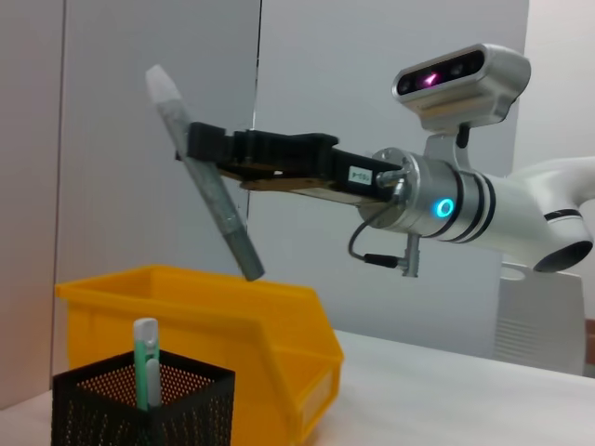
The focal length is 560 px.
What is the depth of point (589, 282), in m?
2.487
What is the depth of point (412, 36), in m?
0.868
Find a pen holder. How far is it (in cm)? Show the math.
Position in the image: (96, 413)
Endpoints: (53, 398), (232, 398)
Size in pixels = 232 − 53 = 179 px
True size ≈ 9.7 cm
Distance from the camera = focal length × true size / size in pixels = 560 × 9.7 / 179 = 30.3 cm
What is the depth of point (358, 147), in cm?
89.5
